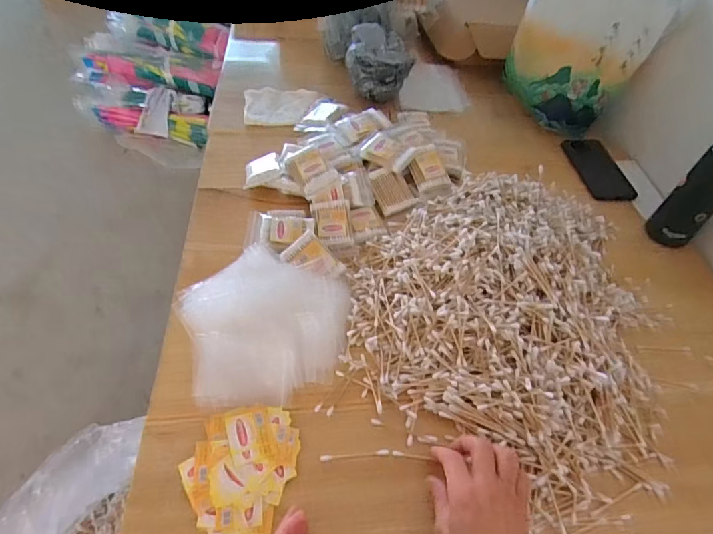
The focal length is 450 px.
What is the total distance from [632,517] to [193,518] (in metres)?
0.42

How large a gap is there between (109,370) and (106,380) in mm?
24

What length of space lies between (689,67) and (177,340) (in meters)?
0.84

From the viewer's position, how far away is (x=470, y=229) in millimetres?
571

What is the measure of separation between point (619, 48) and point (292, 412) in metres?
0.78

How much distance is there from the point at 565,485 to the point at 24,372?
1.20 metres

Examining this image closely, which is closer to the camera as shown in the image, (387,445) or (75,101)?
(387,445)

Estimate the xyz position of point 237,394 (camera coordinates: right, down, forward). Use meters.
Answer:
(-0.127, 0.136, 0.477)

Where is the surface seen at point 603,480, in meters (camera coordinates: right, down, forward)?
(0.250, 0.216, 0.454)

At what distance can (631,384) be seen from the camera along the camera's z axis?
51.4 centimetres

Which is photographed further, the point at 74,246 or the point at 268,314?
the point at 74,246

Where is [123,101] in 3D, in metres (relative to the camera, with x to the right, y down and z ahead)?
(-0.840, -0.597, 1.615)

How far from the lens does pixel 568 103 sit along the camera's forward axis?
2.649ft

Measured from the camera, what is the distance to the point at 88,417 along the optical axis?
1027 millimetres

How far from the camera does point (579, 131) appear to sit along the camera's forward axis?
83.0cm

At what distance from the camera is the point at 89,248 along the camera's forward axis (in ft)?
4.40

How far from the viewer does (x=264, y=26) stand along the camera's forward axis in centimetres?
120.0

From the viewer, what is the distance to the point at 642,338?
57.2 centimetres

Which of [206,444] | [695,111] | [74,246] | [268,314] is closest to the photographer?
[206,444]

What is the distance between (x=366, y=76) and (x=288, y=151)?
241 mm

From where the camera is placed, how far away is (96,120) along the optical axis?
5.494 ft

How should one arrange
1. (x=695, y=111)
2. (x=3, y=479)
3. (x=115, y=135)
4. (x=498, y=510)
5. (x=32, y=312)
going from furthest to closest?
(x=115, y=135) → (x=32, y=312) → (x=3, y=479) → (x=695, y=111) → (x=498, y=510)

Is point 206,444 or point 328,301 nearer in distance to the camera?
point 206,444
